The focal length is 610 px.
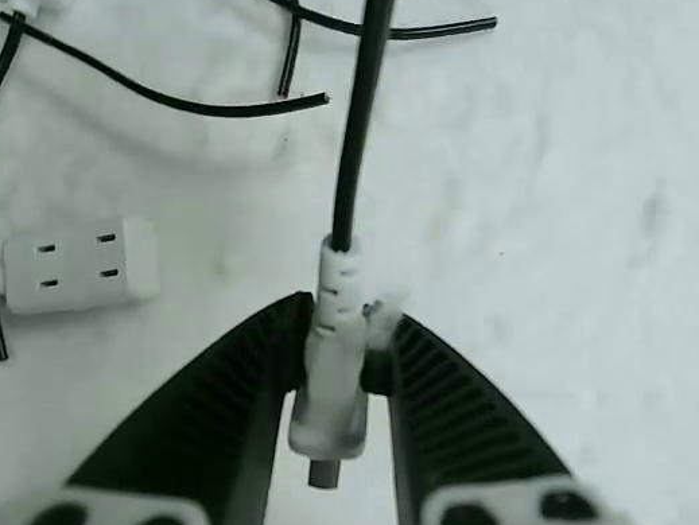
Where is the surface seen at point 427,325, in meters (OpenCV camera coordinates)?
(0.027, 0.022, 0.213)

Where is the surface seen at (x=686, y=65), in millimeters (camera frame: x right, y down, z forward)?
(118, -69, 208)

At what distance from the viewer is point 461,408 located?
101 mm

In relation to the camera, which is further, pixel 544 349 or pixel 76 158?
pixel 76 158

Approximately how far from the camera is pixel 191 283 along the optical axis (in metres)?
0.22

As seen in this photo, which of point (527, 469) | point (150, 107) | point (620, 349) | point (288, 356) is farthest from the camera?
point (150, 107)

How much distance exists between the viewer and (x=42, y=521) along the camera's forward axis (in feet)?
0.24

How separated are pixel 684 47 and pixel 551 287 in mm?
97

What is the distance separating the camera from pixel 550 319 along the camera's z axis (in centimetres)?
20.8

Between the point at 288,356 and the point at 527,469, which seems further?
the point at 288,356

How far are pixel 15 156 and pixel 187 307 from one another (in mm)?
90

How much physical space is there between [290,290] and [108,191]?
0.08 m

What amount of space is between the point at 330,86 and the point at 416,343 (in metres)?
0.13

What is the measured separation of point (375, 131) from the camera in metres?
0.22

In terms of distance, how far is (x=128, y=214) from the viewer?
0.23 meters

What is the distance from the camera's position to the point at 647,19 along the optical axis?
211 millimetres

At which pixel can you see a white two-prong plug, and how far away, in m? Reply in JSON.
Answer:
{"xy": [336, 380], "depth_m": 0.127}

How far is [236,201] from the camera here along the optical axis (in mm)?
224
